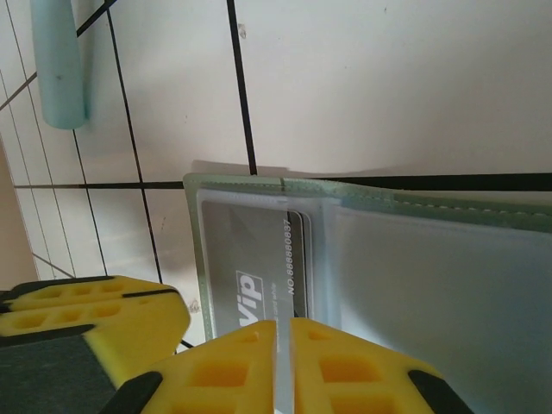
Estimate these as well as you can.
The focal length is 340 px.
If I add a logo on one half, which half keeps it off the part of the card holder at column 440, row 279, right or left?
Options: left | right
left

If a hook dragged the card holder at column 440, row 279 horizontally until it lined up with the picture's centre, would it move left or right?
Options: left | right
left

